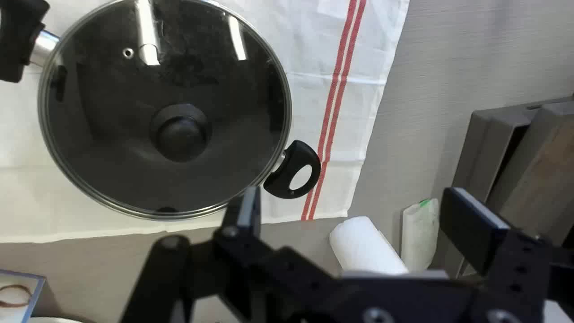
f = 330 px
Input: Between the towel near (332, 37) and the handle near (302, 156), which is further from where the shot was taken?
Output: the towel
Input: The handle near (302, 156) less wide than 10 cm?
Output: yes
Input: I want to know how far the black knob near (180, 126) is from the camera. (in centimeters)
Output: around 30 cm
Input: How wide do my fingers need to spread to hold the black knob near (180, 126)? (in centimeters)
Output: around 6 cm
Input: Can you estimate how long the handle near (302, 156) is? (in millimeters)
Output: around 71 mm
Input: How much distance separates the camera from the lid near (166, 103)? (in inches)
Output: around 12 in
